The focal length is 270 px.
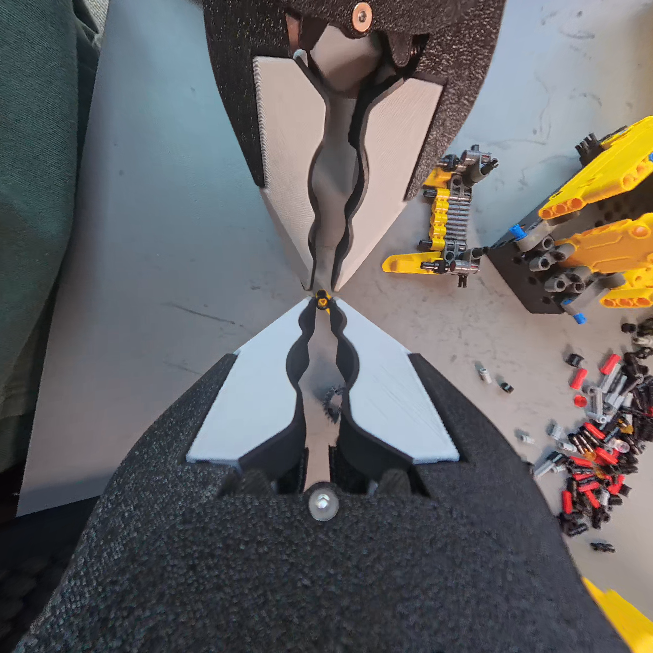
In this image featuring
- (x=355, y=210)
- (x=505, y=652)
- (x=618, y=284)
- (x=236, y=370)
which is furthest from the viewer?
(x=618, y=284)

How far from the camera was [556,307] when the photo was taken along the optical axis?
0.559 ft

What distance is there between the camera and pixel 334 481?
186 mm

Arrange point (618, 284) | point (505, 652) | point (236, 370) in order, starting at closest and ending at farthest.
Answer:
1. point (505, 652)
2. point (236, 370)
3. point (618, 284)

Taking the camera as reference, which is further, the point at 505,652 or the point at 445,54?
the point at 445,54

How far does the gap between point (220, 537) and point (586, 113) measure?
30.3 centimetres

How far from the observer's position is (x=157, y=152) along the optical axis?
0.544ft

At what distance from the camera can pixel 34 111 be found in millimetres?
130

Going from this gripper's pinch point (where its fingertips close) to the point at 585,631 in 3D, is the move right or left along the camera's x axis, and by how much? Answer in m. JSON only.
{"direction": "right", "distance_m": 0.039}

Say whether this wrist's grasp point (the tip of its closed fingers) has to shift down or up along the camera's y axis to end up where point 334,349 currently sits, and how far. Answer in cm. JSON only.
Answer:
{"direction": "down", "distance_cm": 3.0}

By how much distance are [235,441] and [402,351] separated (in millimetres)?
60

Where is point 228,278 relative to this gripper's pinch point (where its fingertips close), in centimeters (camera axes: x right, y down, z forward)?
(-6.3, -1.7, 2.2)

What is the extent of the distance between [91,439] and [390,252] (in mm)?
227

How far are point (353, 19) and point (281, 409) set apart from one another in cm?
11.5

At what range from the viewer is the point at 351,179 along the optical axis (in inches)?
7.00

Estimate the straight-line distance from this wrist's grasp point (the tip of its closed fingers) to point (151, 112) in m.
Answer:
0.15

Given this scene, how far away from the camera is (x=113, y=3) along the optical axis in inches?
6.20

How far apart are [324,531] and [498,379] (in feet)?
0.63

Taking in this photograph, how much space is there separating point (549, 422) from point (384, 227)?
0.634 feet

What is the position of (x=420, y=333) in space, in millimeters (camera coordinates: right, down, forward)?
(65, 5, 189)

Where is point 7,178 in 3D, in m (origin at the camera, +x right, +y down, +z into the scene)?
(-0.145, -0.067, 0.124)

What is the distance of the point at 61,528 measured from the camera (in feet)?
0.53

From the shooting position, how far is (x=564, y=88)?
0.609 ft

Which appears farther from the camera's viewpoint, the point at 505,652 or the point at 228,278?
the point at 228,278

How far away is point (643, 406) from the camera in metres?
0.20

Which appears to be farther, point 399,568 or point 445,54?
point 445,54

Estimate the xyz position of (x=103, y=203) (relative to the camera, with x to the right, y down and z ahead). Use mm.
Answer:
(-134, -74, 165)
